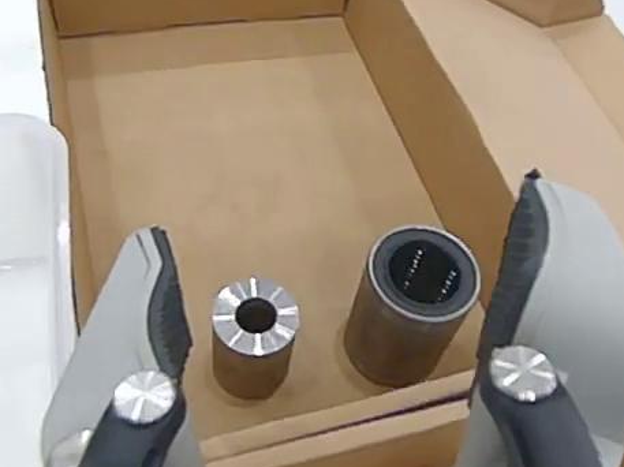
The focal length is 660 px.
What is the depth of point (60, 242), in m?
0.246
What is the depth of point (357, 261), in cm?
37.4
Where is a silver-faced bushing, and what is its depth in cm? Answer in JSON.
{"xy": [256, 339], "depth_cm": 28.4}
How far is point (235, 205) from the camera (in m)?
0.382
